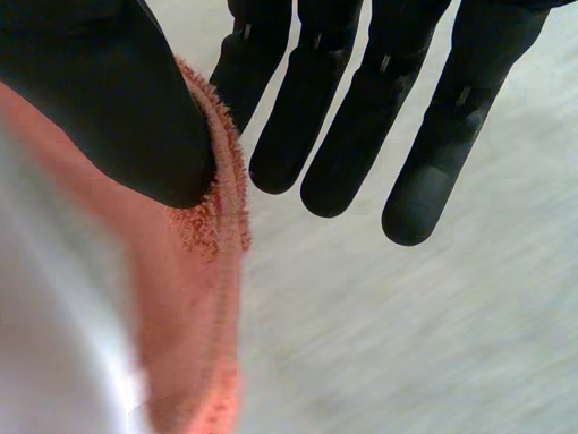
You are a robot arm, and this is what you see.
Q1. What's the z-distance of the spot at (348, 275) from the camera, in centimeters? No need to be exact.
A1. 53 centimeters

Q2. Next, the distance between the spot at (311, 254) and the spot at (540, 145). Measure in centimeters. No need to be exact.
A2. 29 centimeters

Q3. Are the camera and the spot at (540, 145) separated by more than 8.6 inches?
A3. Yes

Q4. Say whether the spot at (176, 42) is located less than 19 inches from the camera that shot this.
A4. No

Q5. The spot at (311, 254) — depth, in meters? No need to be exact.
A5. 0.54 meters

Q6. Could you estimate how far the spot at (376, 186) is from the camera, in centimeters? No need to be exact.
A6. 54 centimeters

